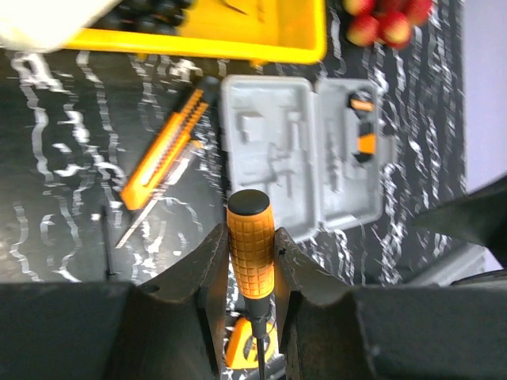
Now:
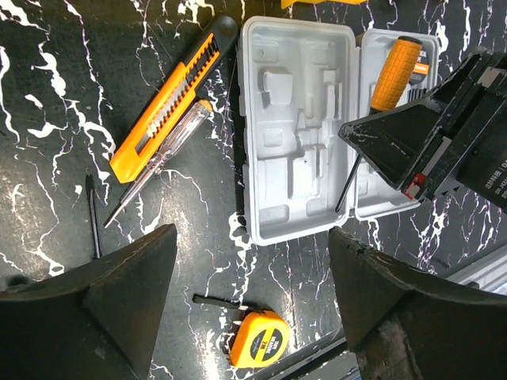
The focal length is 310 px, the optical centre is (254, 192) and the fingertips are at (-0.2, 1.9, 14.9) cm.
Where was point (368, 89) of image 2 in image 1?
[325, 124]
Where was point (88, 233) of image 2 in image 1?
[102, 254]
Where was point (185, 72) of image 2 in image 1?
[179, 119]
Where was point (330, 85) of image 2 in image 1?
[294, 123]
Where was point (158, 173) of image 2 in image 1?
[160, 201]
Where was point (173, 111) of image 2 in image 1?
[171, 150]
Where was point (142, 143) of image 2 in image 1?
[146, 177]
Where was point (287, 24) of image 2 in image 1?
[257, 79]
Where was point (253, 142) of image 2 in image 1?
[235, 171]
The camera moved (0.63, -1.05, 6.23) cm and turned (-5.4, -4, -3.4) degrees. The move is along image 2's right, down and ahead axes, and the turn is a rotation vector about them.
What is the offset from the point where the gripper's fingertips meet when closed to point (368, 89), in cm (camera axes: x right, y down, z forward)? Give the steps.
Same point in image 1: (325, 124)
Lens distortion: small, but the parallax is too slight for a reliable depth
Depth ≈ 33.9 cm
Right of the camera ≈ 12.6 cm
Down from the camera ≈ -11.5 cm
From the fingertips = (right, down, depth) − fingertips = (12.6, -11.5, 33.9) − (-0.2, 1.9, 14.9) = (12.8, -13.4, 19.0) cm
If I closed now, would that point be between the fingertips? no
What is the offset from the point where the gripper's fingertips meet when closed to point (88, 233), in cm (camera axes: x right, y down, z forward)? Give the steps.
Same point in image 1: (102, 254)
Lens distortion: small
Corrected for the turn = (102, 254) rotated by (5.4, 4, 3.4) degrees = (127, 215)
Parallax in x = 127 − 88 = 39 px
Pixels from centre = 127 − 254 = -127 px
Depth = (focal length × move right − pixels from centre × move ahead) ÷ parallax = (310 × 0.63 − (-127) × 6.23) ÷ 39 = (195.3 − (-791.21)) ÷ 39 = 986.51 ÷ 39 = 25.3 cm
Right of the camera ≈ -13.7 cm
Down from the camera ≈ 3.4 cm
From the fingertips = (right, down, depth) − fingertips = (-13.7, 3.4, 25.3) − (-0.2, 1.9, 14.9) = (-13.5, 1.5, 10.4) cm
If I closed now, would that point be between the fingertips? no
